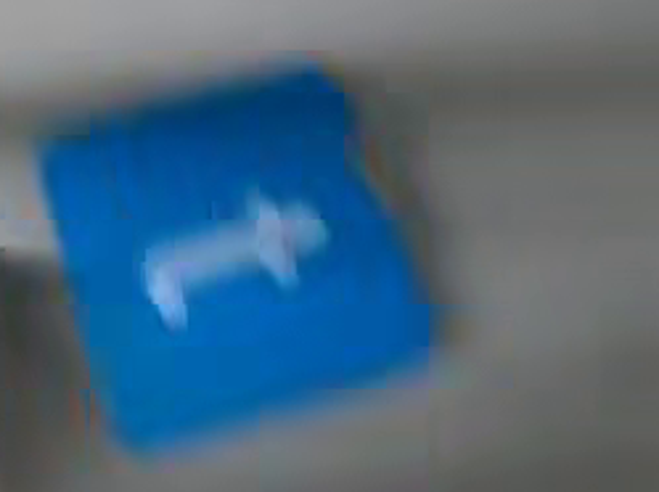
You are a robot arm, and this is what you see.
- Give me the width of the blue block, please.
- It's about 28mm across.
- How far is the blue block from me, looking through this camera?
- Depth: 92mm.
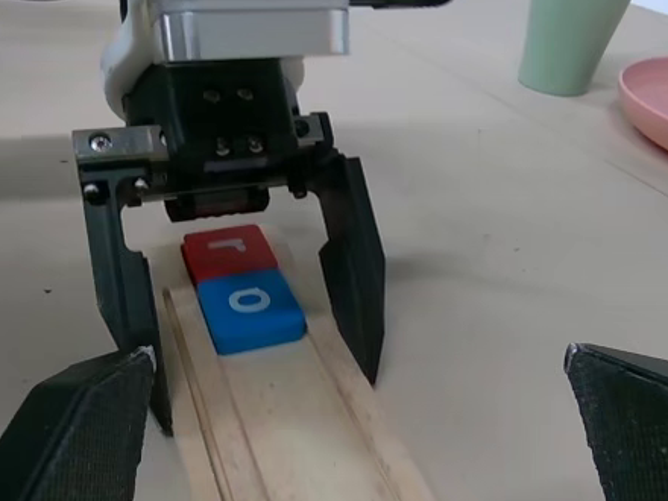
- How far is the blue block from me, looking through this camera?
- Depth: 204mm.
